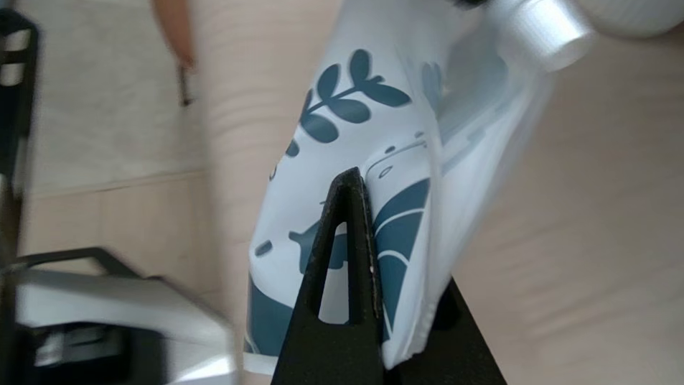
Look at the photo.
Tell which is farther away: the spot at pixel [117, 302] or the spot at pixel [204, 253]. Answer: spot at pixel [204, 253]
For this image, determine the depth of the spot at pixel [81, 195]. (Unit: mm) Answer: 1108
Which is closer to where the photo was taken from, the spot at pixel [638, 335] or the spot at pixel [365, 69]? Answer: spot at pixel [365, 69]
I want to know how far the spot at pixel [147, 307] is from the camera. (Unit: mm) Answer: 691
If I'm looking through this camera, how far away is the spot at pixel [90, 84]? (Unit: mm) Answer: 1300
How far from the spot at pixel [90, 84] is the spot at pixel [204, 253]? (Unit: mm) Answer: 654
